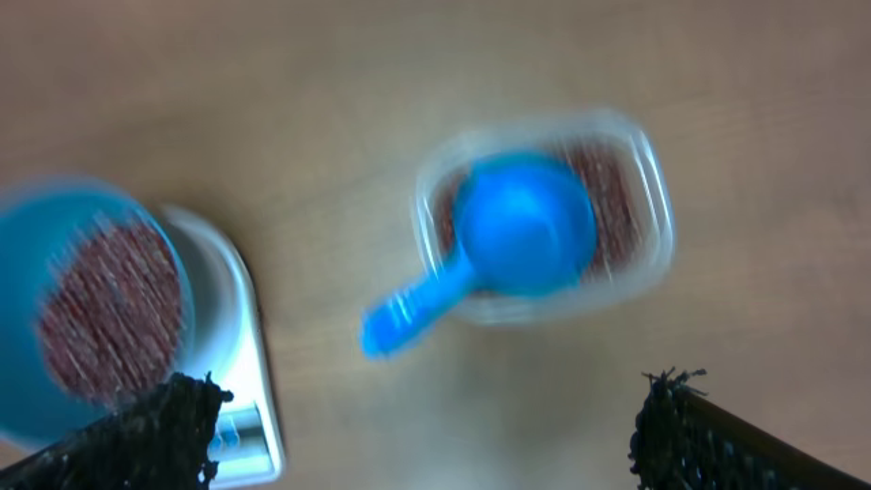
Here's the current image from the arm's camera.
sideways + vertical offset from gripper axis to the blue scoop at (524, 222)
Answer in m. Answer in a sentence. Go 0.067 m to the right and 0.050 m down.
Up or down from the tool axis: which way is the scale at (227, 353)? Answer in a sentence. In the gripper frame, pointing straight at the scale at (227, 353) requires the gripper to move down.
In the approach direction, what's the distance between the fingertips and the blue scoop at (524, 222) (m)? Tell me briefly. Something like 0.231 m.
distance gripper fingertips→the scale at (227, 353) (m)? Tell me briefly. Something like 0.295 m.
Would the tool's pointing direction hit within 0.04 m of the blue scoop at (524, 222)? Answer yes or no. no
